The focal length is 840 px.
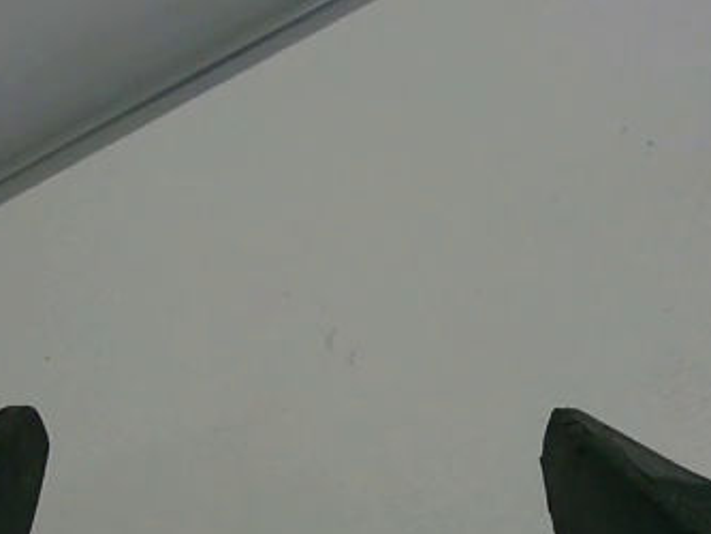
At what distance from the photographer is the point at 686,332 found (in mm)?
359

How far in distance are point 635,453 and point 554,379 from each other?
0.840 feet

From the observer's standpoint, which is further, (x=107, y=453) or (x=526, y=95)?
(x=526, y=95)

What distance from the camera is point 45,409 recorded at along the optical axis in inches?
17.52

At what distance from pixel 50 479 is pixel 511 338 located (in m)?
0.245

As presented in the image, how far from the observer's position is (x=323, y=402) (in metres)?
0.395

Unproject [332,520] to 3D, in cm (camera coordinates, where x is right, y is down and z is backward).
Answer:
(-1.0, 11.2, -36.1)

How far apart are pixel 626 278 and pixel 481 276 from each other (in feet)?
0.218

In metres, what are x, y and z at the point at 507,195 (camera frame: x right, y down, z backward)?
(0.076, -0.035, -0.429)

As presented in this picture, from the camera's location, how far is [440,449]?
14.32 inches

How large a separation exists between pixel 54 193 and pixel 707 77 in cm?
39.2

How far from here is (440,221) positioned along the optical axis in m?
0.433

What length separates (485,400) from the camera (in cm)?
37.0

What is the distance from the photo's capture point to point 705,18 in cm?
45.2

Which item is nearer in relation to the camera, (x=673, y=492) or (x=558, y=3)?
(x=673, y=492)

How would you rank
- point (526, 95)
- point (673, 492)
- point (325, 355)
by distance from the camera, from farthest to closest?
point (526, 95) > point (325, 355) > point (673, 492)

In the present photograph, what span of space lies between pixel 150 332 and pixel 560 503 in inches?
13.64

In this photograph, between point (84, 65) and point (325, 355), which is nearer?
point (325, 355)

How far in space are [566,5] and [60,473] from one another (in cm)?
37.8

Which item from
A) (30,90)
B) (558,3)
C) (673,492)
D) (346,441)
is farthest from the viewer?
(30,90)

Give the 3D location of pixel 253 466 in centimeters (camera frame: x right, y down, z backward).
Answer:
(-4.9, 9.4, -38.7)

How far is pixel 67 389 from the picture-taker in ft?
1.471

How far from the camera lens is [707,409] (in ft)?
1.110
